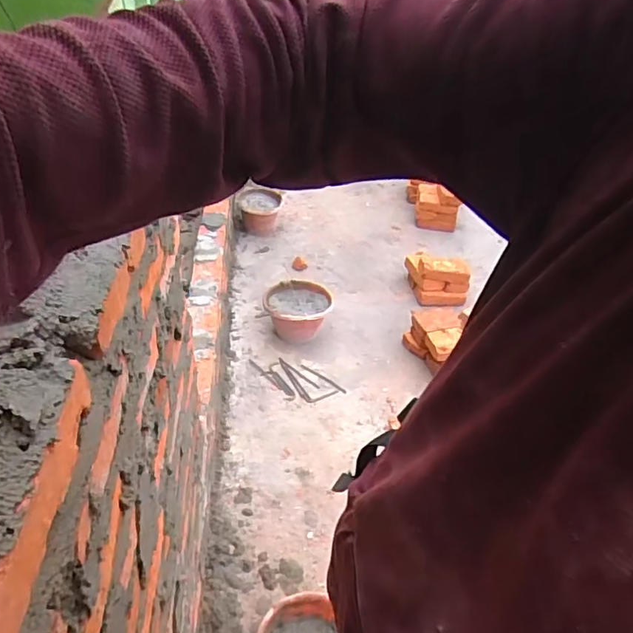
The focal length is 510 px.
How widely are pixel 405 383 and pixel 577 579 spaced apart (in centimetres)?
161.6

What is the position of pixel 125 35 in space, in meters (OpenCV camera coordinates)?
(-0.075, -0.109, 0.197)

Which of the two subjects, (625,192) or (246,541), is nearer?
(625,192)

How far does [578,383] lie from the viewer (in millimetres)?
204

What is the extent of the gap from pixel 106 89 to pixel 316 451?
1.497 metres

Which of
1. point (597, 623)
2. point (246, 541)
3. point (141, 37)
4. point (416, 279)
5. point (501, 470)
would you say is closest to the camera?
point (597, 623)

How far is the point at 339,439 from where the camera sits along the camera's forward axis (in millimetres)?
1623

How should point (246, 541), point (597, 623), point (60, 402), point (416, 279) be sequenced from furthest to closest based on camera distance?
point (416, 279), point (246, 541), point (60, 402), point (597, 623)

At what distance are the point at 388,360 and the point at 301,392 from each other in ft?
1.132

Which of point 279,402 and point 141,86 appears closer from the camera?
point 141,86

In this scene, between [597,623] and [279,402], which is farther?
[279,402]

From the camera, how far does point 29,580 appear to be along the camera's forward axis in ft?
0.953

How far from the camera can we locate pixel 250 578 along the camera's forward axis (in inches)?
51.07

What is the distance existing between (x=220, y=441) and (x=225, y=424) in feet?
0.205

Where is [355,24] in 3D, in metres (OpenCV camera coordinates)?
(0.019, -0.144, 0.253)

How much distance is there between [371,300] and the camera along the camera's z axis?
2182mm

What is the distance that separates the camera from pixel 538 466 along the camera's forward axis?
0.217 metres

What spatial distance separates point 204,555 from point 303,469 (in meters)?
0.370

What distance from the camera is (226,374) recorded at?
5.856 ft

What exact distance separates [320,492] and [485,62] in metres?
1.402

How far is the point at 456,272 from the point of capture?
2.138 metres

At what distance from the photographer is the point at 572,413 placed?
0.676 ft

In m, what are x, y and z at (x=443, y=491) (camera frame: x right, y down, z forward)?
(0.067, 0.093, 0.277)
